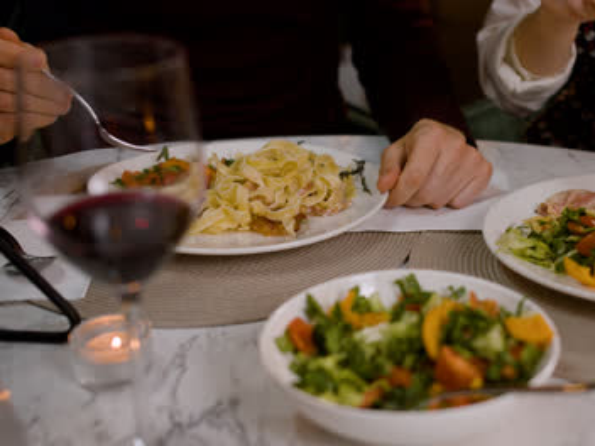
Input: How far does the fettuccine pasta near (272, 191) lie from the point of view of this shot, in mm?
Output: Looks like 933 mm.
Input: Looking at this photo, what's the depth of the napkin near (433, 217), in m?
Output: The camera is 0.956 m from the napkin near (433, 217).
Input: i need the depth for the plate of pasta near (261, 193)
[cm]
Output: It's 92.5 cm away.
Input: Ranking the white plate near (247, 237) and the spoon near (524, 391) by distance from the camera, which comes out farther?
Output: It's the white plate.
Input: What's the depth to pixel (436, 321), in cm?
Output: It's roughly 68.0 cm from the lens.
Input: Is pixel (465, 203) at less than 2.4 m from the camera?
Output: Yes.
